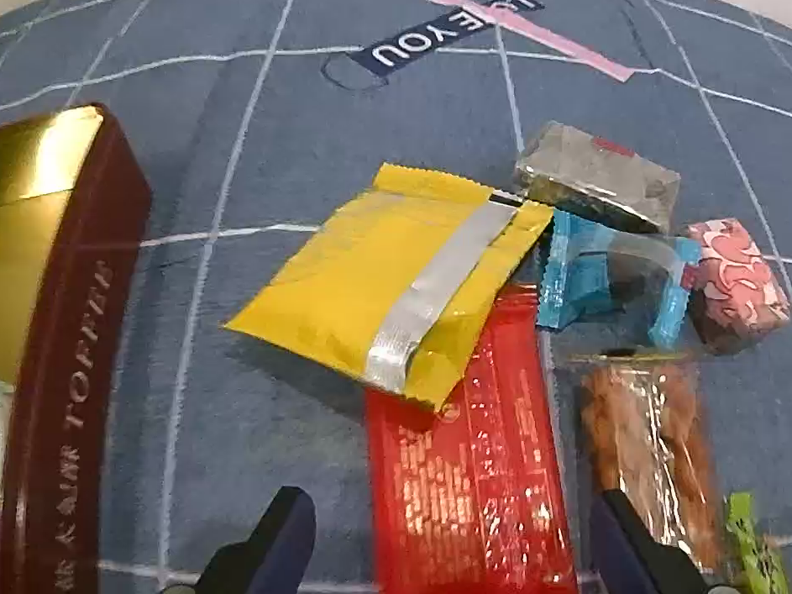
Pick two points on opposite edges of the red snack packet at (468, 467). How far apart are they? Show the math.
True span ≈ 5.3 cm
Edges: (372, 481), (555, 455)
Span in pixels = √((555 - 372)² + (481 - 455)²) = 185 px
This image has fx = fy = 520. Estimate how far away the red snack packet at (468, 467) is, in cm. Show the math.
Depth = focal length · true span / span in pixels = 520 · 5.3 / 185 = 14.9 cm
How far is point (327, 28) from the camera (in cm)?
24.2
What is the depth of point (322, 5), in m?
0.253
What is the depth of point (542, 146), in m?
0.180
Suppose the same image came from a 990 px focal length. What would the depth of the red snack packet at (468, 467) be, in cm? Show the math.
Depth = focal length · true span / span in pixels = 990 · 5.3 / 185 = 28.4 cm
